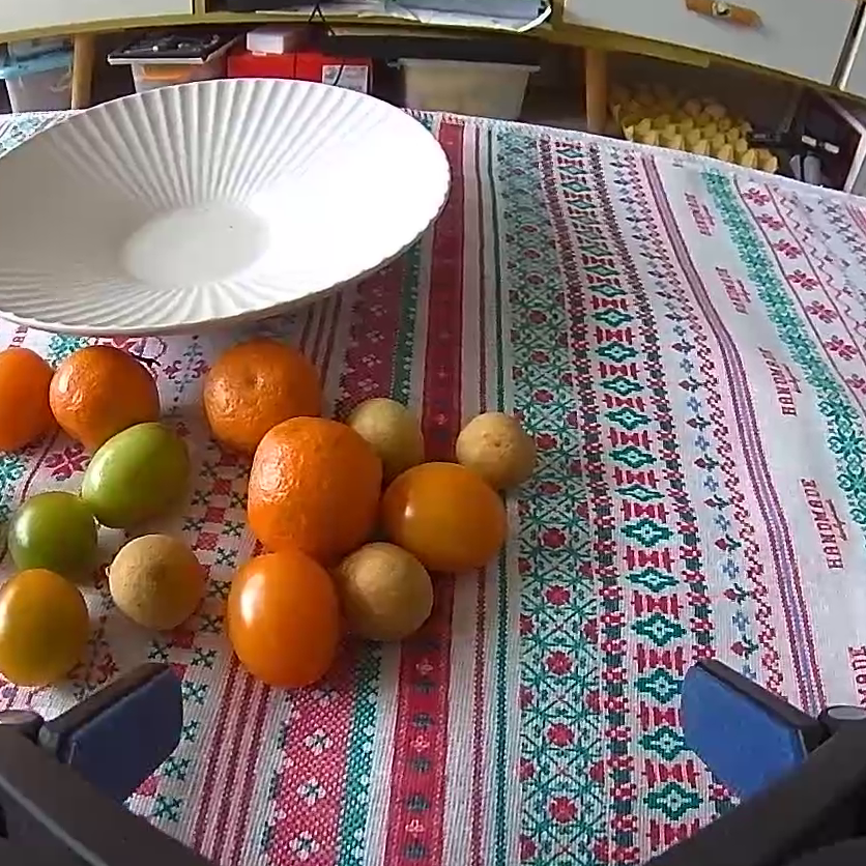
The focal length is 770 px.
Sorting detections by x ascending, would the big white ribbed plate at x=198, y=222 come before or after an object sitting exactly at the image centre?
before
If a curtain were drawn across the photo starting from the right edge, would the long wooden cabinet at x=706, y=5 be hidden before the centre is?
yes
